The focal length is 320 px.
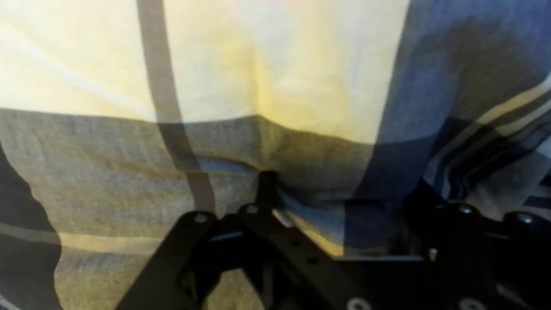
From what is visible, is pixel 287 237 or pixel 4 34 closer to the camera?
pixel 287 237

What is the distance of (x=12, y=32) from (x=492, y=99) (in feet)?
0.59

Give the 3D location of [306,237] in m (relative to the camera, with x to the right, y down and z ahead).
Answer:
(0.009, 0.025, 0.097)

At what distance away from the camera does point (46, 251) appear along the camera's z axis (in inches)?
6.94

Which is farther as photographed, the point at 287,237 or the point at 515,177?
the point at 515,177

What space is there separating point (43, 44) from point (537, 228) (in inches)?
7.41

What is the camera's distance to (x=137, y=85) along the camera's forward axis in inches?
4.84

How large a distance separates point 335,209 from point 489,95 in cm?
7.3

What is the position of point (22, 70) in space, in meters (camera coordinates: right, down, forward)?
(-0.100, -0.034, 0.125)

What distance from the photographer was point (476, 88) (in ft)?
0.37

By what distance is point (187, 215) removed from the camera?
114 millimetres

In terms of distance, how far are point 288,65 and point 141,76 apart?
57 mm

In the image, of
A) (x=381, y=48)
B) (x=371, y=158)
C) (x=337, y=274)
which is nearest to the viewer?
(x=337, y=274)

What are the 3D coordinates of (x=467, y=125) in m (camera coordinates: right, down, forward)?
(0.075, -0.012, 0.125)

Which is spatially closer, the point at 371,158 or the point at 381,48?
the point at 381,48

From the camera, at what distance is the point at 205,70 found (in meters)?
0.12

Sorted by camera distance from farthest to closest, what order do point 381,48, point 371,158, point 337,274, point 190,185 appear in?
point 190,185
point 371,158
point 381,48
point 337,274

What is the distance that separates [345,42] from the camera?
10.0 centimetres

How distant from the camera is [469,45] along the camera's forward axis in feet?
0.33

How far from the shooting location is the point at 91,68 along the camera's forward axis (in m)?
0.12

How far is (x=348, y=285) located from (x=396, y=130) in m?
0.06

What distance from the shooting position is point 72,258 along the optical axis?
0.577 ft

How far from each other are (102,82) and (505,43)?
14.3cm
